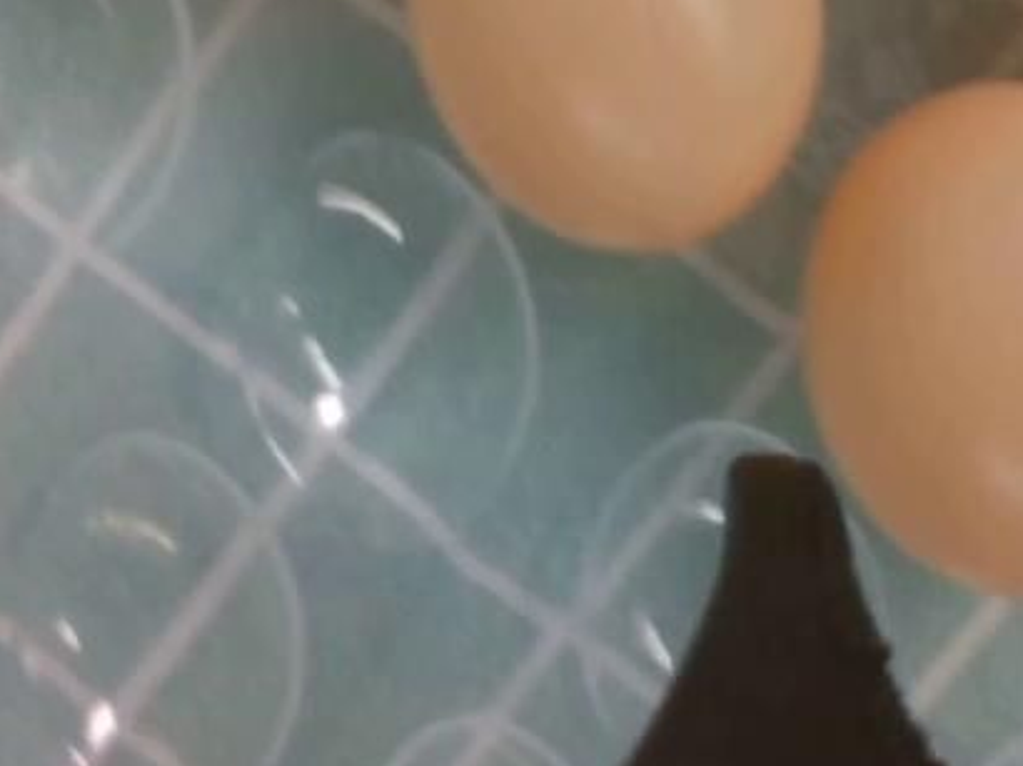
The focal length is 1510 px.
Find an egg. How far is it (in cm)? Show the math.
Location: (1019, 338)
Edges: (1020, 83), (1020, 597)
Size in the image = 597 − 83 = 514 px
Actual size ≈ 5.4 cm
Distance from the camera = focal length × actual size ÷ size in the image = 1510 × 5.4 ÷ 514 = 15.9 cm
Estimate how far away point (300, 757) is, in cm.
20.5
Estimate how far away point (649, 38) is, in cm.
15.4
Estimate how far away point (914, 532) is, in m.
0.163
